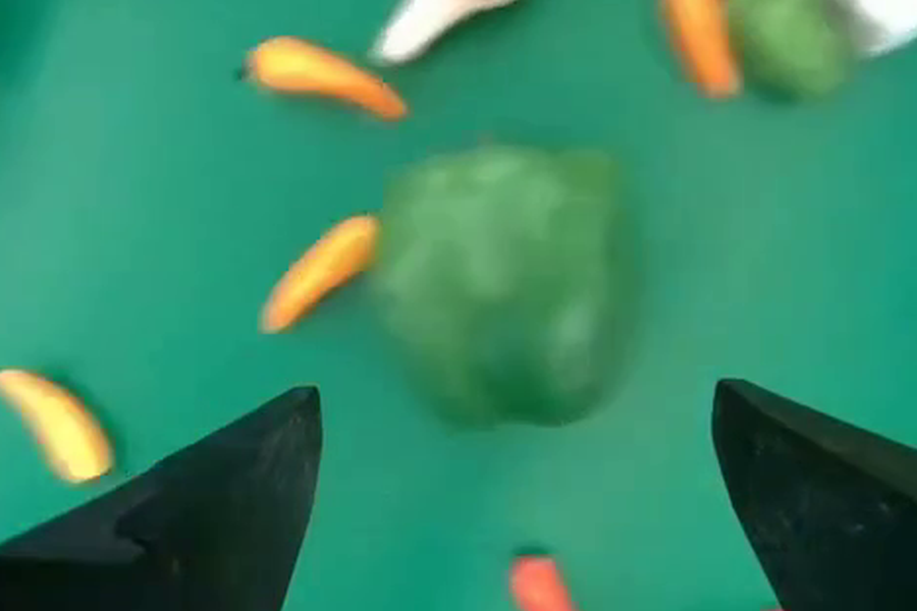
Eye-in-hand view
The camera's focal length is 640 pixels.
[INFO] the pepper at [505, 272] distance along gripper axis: 68 millimetres
